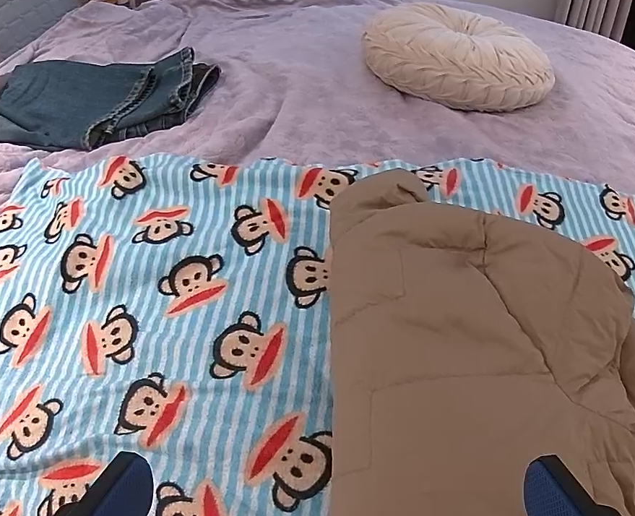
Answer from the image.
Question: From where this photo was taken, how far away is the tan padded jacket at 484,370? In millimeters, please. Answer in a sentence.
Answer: The distance from the camera to the tan padded jacket at 484,370 is 286 mm.

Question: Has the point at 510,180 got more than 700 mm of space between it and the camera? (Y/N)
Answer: N

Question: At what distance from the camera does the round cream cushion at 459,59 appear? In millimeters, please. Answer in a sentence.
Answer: In this image, the depth of the round cream cushion at 459,59 is roughly 674 mm.

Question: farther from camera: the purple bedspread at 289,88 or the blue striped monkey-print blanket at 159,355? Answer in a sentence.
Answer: Given the purple bedspread at 289,88 and the blue striped monkey-print blanket at 159,355, the farther one from the lens is the purple bedspread.

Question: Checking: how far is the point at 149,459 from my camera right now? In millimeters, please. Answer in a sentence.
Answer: Judging by eye, the point at 149,459 is 352 mm from the camera.

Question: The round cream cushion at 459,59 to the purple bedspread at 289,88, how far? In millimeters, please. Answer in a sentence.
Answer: In the real scene, the round cream cushion at 459,59 and the purple bedspread at 289,88 are separated by 309 mm, point to point.

